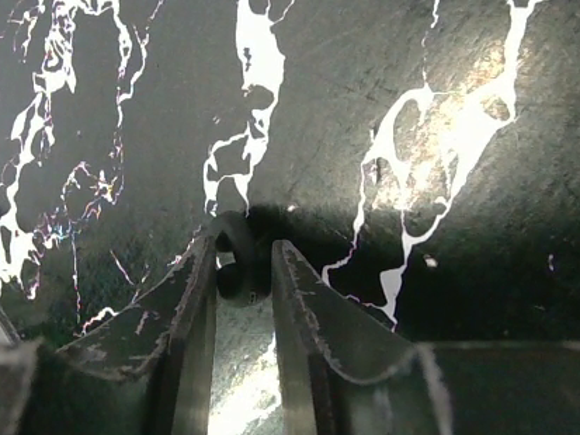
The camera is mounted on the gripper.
closer to camera (the black marbled table at x=426, y=20 vs the spot at x=259, y=69): The black marbled table at x=426, y=20
distance from camera to the earbud at x=240, y=244: 152 mm
estimated 3D distance, the earbud at x=240, y=244 to the black marbled table at x=426, y=20: 74 mm
nearest pick (the spot at x=180, y=199, the spot at x=444, y=330): The spot at x=444, y=330
sensor-to-spot at x=275, y=142 distance: 150 mm
